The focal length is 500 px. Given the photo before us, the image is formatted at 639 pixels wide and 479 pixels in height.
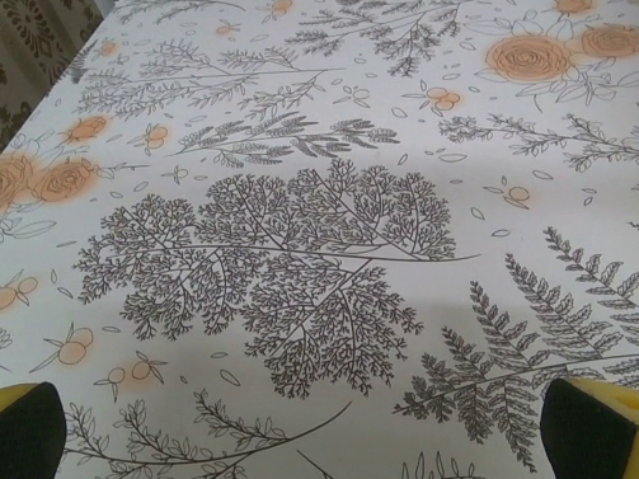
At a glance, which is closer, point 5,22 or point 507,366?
point 507,366

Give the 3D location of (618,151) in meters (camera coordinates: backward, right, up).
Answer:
(-0.207, 0.122, 0.036)

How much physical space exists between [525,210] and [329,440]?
0.373ft

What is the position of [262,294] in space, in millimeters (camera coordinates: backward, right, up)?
(-187, -22, -21)

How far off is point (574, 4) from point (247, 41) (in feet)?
0.611

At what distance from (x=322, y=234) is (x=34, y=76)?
298mm

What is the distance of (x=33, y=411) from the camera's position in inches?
3.29

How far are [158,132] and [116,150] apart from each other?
23 mm

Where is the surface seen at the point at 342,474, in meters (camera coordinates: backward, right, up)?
(-0.147, 0.007, -0.069)

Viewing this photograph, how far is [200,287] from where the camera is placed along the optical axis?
19.2 centimetres

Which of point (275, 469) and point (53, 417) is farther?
point (275, 469)

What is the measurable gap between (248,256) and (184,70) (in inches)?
5.81

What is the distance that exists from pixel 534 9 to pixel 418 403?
9.17 inches

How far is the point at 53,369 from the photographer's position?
178 millimetres

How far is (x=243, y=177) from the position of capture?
0.740ft

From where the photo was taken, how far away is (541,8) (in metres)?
0.276

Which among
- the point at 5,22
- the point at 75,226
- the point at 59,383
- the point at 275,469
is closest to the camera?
the point at 275,469

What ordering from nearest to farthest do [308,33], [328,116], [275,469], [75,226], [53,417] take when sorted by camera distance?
[53,417]
[275,469]
[75,226]
[328,116]
[308,33]

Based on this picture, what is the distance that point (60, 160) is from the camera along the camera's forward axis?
0.251m

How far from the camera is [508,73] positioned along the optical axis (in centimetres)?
24.6

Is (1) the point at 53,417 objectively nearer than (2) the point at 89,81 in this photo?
Yes

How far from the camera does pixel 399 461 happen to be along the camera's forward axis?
0.482 feet

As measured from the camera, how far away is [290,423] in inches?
6.19
